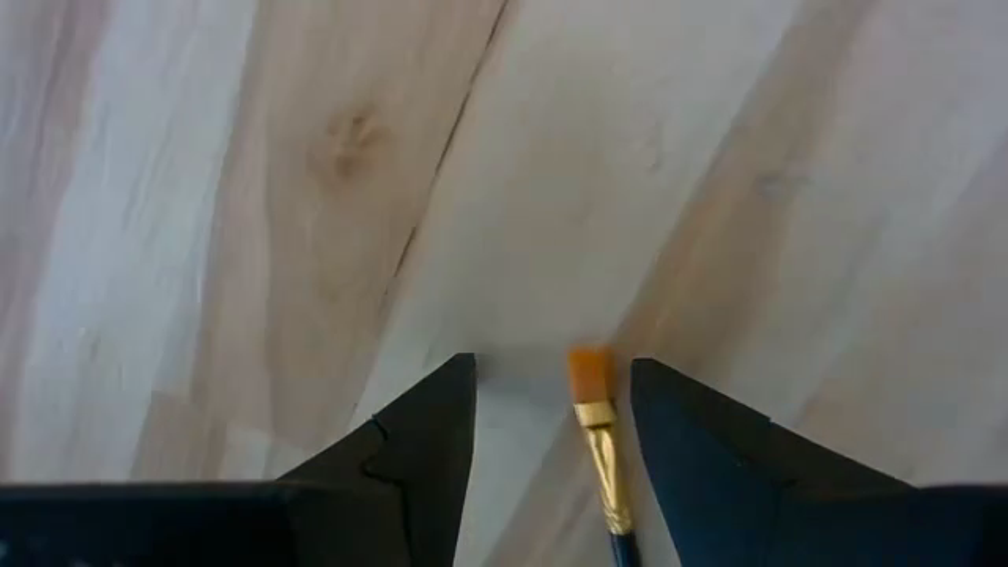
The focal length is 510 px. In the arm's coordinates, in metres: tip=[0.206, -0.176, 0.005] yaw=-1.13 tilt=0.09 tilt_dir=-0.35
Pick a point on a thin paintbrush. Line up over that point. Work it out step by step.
Thin paintbrush: at (596, 433)
Spot straight below the gripper: (553, 371)
Offset right in the image ≈ 0.009 m
Offset up in the image ≈ -0.013 m
Image right, in the arm's axes = (cos(yaw), sin(yaw)) = (cos(-1.13), sin(-1.13)) = (0.427, -0.904)
Image up, in the arm's axes = (-sin(yaw), cos(yaw)) = (0.904, 0.427)
Move = offset right · image right + offset up · image up = 0.009 · (0.427, -0.904) + (-0.013) · (0.904, 0.427) = (-0.008, -0.014) m
Target = tip + move = (0.206, -0.176) + (-0.008, -0.014) = (0.198, -0.190) m
Length of the move = √((-0.008)² + (-0.014)²) = 0.016 m
Lined up to begin with (within 0.02 m)? 0.016 < 0.02, so yes
